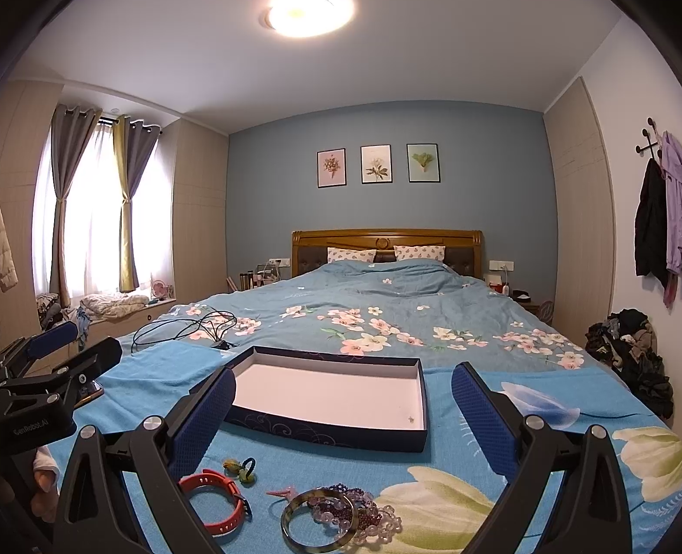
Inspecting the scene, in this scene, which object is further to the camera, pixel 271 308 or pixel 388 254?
pixel 388 254

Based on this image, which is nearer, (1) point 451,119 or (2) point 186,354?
(2) point 186,354

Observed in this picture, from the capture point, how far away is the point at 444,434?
9.82 inches

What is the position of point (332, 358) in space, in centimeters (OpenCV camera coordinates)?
(-1.3, 13.6, 43.0)

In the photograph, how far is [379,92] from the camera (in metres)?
2.108

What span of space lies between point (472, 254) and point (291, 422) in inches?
89.42

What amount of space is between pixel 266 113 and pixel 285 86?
22.53 inches

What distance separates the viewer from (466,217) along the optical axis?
7.241 feet

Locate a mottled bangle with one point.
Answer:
(319, 520)

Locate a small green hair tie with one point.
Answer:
(241, 468)

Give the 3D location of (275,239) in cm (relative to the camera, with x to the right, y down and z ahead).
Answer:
(-70.2, -40.4, 278.3)

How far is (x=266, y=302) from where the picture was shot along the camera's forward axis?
128.1 centimetres

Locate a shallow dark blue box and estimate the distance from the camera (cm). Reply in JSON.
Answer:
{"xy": [332, 436], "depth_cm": 24.3}

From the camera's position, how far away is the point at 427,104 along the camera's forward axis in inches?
85.15

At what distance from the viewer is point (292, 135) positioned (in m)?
2.601

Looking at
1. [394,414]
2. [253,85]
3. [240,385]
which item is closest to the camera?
[394,414]

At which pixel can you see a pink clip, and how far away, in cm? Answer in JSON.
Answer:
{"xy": [282, 493], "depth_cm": 17.3}

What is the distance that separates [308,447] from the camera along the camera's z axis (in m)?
0.242

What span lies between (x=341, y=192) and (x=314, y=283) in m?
1.157

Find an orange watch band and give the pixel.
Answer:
[215,501]

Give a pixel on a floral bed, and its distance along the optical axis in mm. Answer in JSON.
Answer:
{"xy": [384, 310], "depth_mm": 1080}

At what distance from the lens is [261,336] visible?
0.733m

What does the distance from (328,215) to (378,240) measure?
580 millimetres
